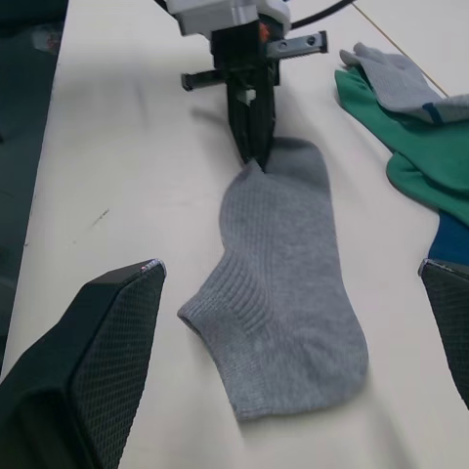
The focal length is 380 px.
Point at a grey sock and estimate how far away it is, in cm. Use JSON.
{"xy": [274, 318], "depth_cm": 20.2}
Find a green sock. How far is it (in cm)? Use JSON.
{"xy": [460, 168], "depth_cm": 29.8}
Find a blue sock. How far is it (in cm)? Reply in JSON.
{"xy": [457, 244], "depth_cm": 26.2}
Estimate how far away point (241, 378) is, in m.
0.182
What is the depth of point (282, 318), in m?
0.203
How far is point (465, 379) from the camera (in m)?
0.083
